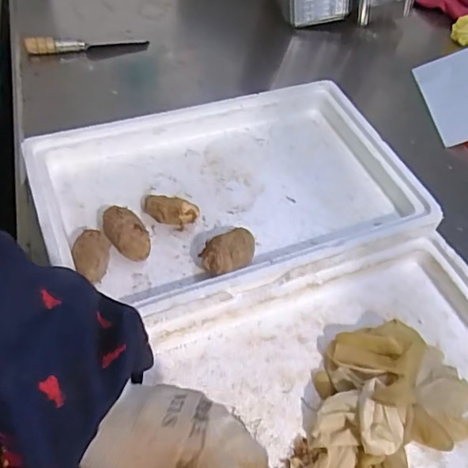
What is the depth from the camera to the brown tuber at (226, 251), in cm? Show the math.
Edges: (200, 264), (255, 241)
Physical size across the view ≈ 7.0 cm
Apparent size = sqrt((255 - 200)^2 + (264 - 241)^2) = 60 px
Focal length ≈ 500 px
Distance from the camera = focal length * physical size / apparent size = 500 * 7.0 / 60 = 58.3 cm
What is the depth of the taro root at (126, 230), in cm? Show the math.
Edges: (107, 207), (146, 258)
Physical size across the view ≈ 7.6 cm
Apparent size = sqrt((146 - 107)^2 + (258 - 207)^2) = 64 px
Distance from the camera = focal length * physical size / apparent size = 500 * 7.6 / 64 = 59.4 cm
